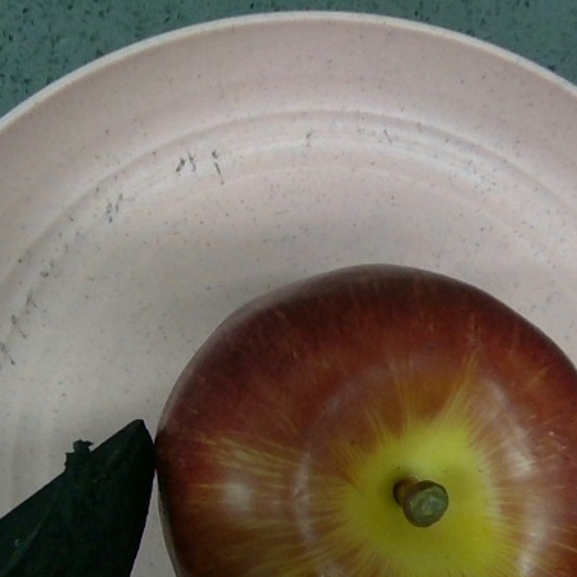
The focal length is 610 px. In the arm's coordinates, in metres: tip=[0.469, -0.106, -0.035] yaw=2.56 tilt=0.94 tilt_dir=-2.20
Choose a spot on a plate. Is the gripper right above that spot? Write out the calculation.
Plate: at (315, 146)
Going straight down, the gripper lands at: (405, 445)
Offset right in the picture ≈ -0.017 m
Offset up in the picture ≈ 0.089 m
Picture right, in the arm's axes = (cos(yaw), sin(yaw)) = (cos(2.56), sin(2.56)) = (-0.836, 0.549)
Picture up, in the arm's axes = (-sin(yaw), cos(yaw)) = (-0.549, -0.836)
Move = offset right × picture right + offset up × picture up = -0.017 × (-0.836, 0.549) + 0.089 × (-0.549, -0.836) = (-0.035, -0.084) m
New position = tip + move = (0.469, -0.106) + (-0.035, -0.084) = (0.434, -0.190) m
Distance to move = √((-0.035)² + (-0.084)²) = 0.091 m
Lined up (within 0.02 m)? 0.091 ≥ 0.02, so no
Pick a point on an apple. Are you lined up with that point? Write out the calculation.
Apple: at (383, 524)
Going straight down, the gripper lands at: (405, 445)
Offset right in the picture ≈ -0.006 m
Offset up in the picture ≈ -0.015 m
Picture right, in the arm's axes = (cos(yaw), sin(yaw)) = (cos(2.56), sin(2.56)) = (-0.836, 0.549)
Picture up, in the arm's axes = (-sin(yaw), cos(yaw)) = (-0.549, -0.836)
Move = offset right × picture right + offset up × picture up = -0.006 × (-0.836, 0.549) + (-0.015) × (-0.549, -0.836) = (0.013, 0.009) m
New position = tip + move = (0.469, -0.106) + (0.013, 0.009) = (0.482, -0.097) m
Distance to move = √(0.013² + 0.009²) = 0.016 m
Lined up (within 0.02 m)? 0.016 < 0.02, so yes
